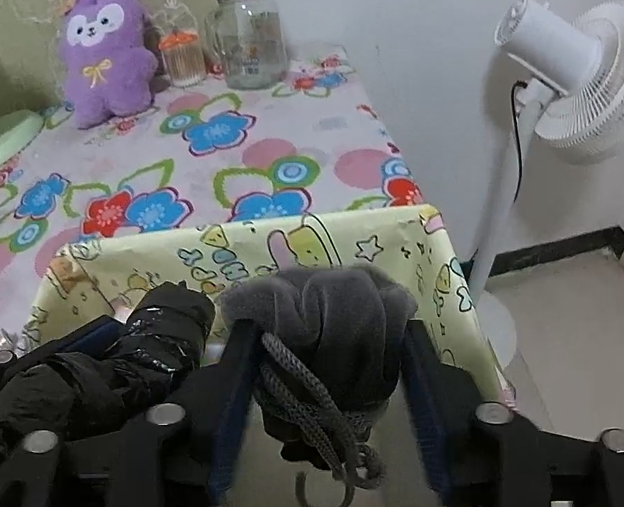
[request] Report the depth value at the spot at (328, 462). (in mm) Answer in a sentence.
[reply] From the viewpoint of this photo, the spot at (328, 462) is 116 millimetres away.
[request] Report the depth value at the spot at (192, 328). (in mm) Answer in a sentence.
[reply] From the viewpoint of this photo, the spot at (192, 328) is 144 millimetres away.
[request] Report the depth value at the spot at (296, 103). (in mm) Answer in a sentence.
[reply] From the viewpoint of this photo, the spot at (296, 103) is 485 millimetres away.
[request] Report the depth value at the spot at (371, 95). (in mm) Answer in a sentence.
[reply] From the viewpoint of this photo, the spot at (371, 95) is 708 millimetres away.
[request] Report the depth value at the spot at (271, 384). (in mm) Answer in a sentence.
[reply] From the viewpoint of this photo, the spot at (271, 384) is 110 millimetres away.
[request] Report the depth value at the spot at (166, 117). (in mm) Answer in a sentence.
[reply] From the viewpoint of this photo, the spot at (166, 117) is 503 millimetres away.
